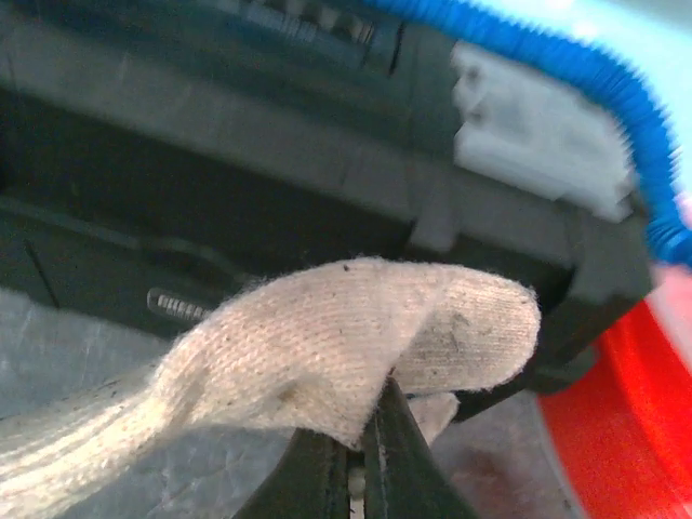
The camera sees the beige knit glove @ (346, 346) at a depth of 80 millimetres.
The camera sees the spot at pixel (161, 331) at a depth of 250 millimetres.
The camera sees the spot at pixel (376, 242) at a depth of 154 millimetres.
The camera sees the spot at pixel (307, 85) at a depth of 154 millimetres.
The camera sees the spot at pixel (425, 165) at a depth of 150 millimetres.
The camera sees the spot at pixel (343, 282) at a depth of 88 millimetres.
